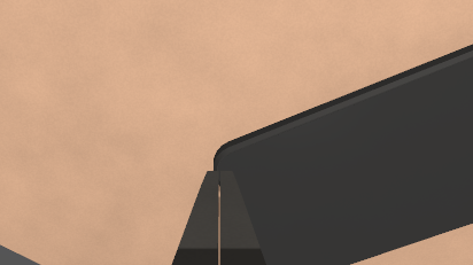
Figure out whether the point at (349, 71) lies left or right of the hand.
right
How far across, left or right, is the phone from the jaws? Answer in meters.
right by 0.081 m
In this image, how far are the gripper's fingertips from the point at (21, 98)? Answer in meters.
~0.086 m
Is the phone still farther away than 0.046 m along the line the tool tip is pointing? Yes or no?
no
